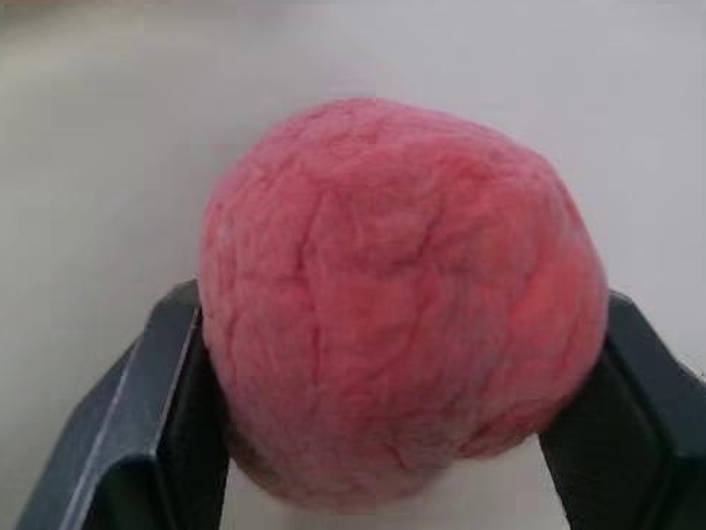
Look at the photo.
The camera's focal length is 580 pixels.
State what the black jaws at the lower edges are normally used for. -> gripping and holding objects
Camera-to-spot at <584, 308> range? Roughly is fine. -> Approx. 7 centimeters
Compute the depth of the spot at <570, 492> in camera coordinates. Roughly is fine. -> Approx. 8 centimeters
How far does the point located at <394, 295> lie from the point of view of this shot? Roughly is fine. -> Approx. 6 centimeters
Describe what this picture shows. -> A roundish, wrinkled pink object sits between the two black fingers of a gripper, in front of a plain, pale grey background.
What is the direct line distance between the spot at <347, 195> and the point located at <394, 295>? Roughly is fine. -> Approx. 1 centimeter
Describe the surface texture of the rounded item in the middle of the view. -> wrinkled, creased and slightly fuzzy
